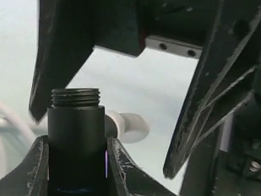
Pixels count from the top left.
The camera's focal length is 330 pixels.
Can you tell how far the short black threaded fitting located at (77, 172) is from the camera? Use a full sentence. The distance from the camera to the short black threaded fitting located at (77, 172) comes out to 12.7 cm.
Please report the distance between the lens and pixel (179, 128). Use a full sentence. The z-distance from the camera to pixel (179, 128) is 17.6 cm.
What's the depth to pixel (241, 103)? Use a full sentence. From where the picture was taken, pixel (241, 103) is about 21.5 cm away.
